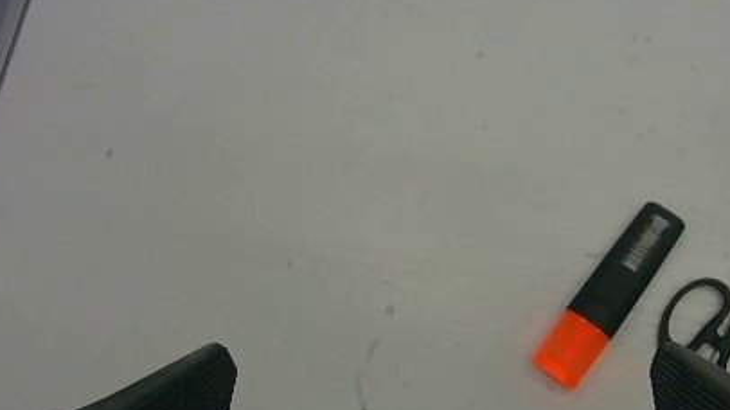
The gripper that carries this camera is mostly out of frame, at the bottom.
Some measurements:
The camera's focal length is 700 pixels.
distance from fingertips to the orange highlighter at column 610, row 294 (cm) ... 22
